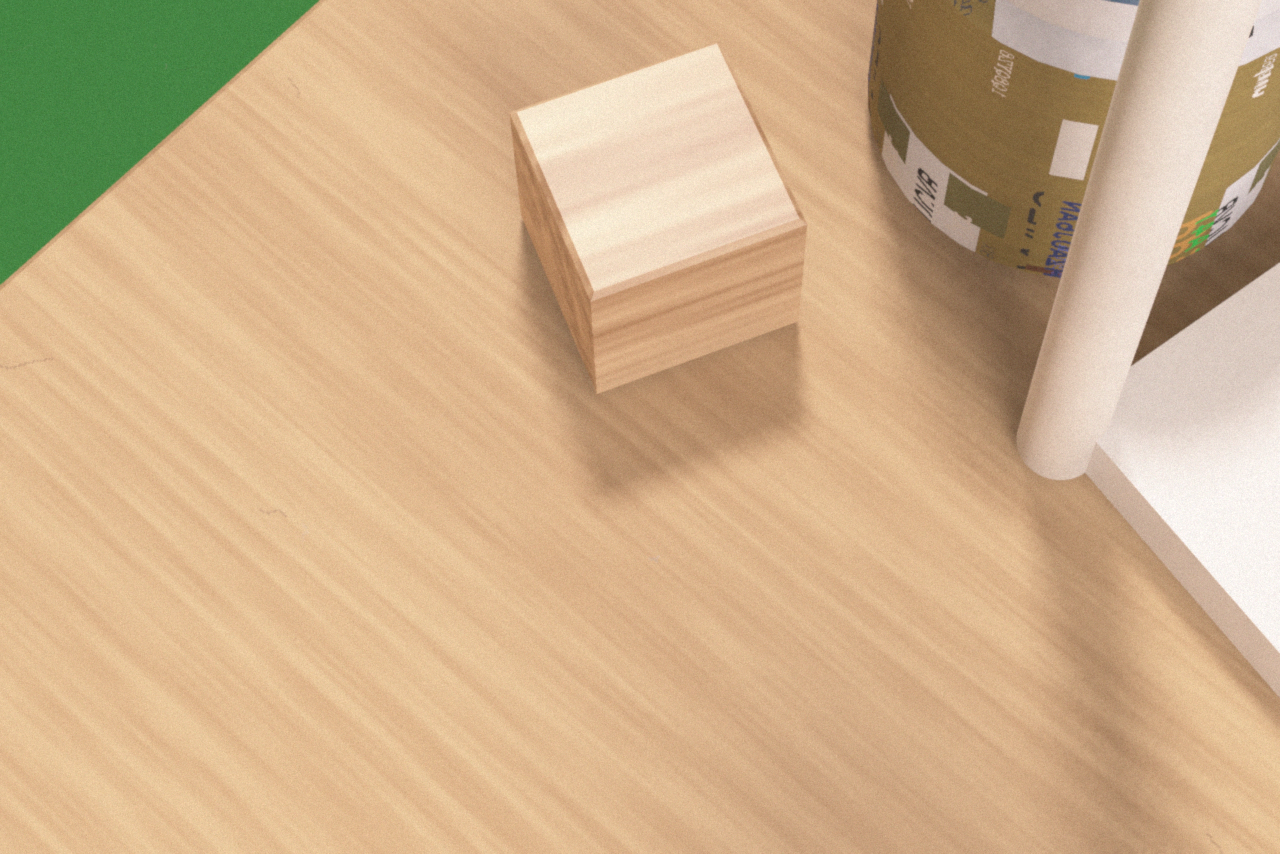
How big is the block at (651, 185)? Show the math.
True span ≈ 5.7 cm
Edge pixels: (612, 77), (711, 351)
Apparent span = √((711 - 612)² + (351 - 77)²) = 291 px
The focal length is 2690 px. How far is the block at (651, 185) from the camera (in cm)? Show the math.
Distance = focal length · true span / apparent span = 2690 · 5.7 / 291 = 52.7 cm
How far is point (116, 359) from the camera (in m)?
0.523
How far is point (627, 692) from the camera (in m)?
0.494
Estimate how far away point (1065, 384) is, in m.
0.472
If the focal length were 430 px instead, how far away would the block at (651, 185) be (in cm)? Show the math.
Distance = focal length · true span / apparent span = 430 · 5.7 / 291 = 8.4 cm
